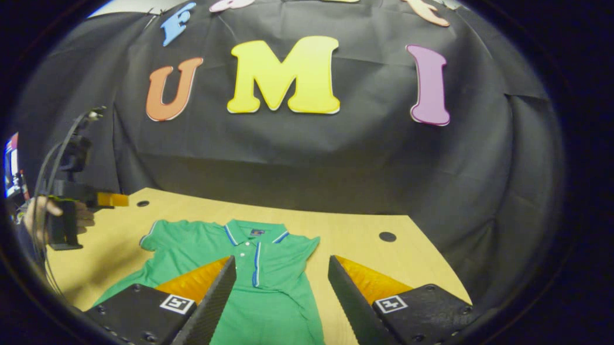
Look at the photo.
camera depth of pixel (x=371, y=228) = 21 in.
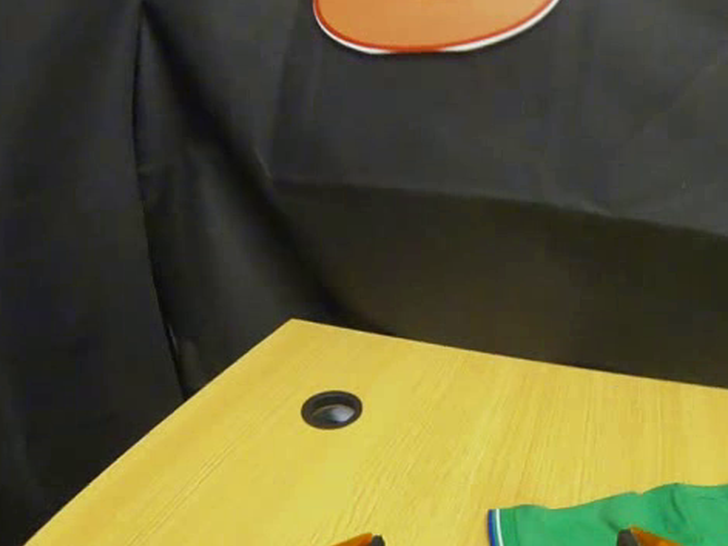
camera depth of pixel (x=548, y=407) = 15 in.
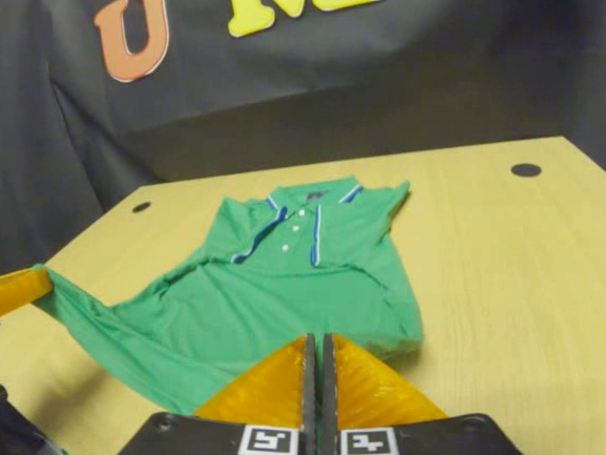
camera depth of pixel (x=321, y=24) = 21 in.
